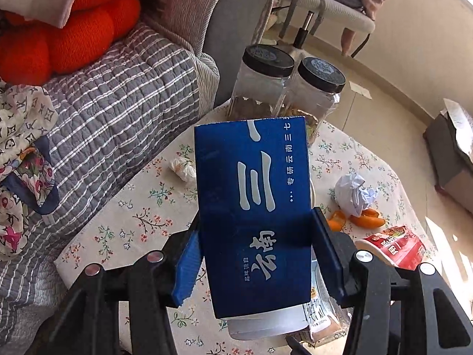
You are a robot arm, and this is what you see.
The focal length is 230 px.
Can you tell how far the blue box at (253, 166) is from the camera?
10.5 centimeters
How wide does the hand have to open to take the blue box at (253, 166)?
5.4 centimeters
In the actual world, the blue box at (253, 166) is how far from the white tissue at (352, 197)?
30.3 centimeters
